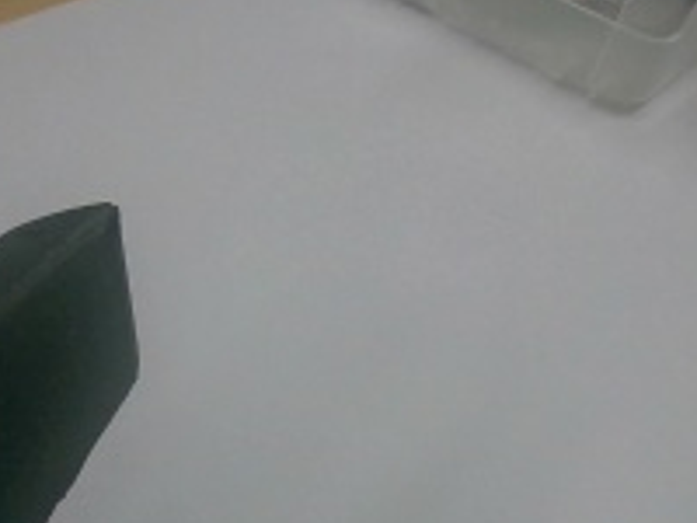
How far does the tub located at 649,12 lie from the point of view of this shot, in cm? around 45.3 cm
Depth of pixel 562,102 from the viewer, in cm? around 45.4 cm
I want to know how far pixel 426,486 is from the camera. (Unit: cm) around 25.9 cm
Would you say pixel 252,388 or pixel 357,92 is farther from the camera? pixel 357,92
